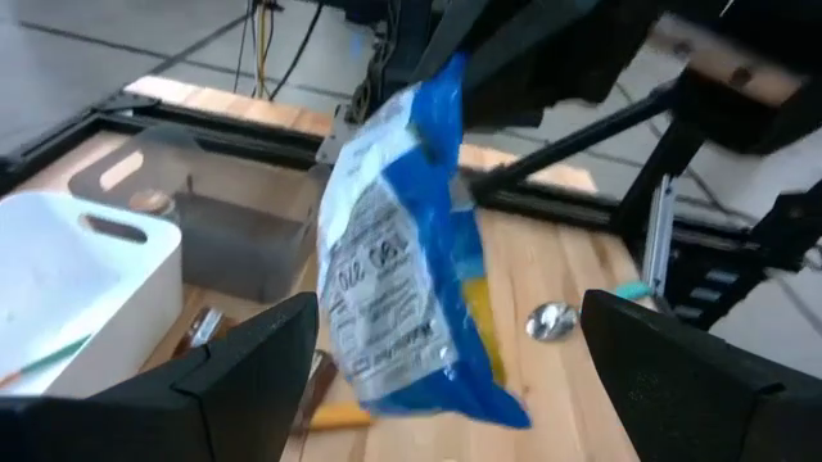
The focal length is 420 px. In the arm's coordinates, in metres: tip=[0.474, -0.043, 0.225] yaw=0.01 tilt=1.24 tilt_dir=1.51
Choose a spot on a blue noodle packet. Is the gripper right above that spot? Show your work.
Blue noodle packet: pixel (398, 236)
Spot straight below the gripper: (453, 307)
Offset right in the picture ≈ -0.017 m
Offset up in the picture ≈ 0.007 m
Picture right, in the arm's axes = (cos(yaw), sin(yaw)) = (cos(0.01), sin(0.01)) = (1.000, 0.010)
Picture up, in the arm's axes = (-sin(yaw), cos(yaw)) = (-0.010, 1.000)
Move = offset right · picture right + offset up · picture up = -0.017 · (1.000, 0.010) + 0.007 · (-0.010, 1.000) = (-0.017, 0.007) m
Target = tip + move = (0.474, -0.043) + (-0.017, 0.007) = (0.457, -0.036) m
Distance to move = √((-0.017)² + 0.007²) = 0.018 m
Lined up (within 0.02 m)? 0.018 < 0.02, so yes
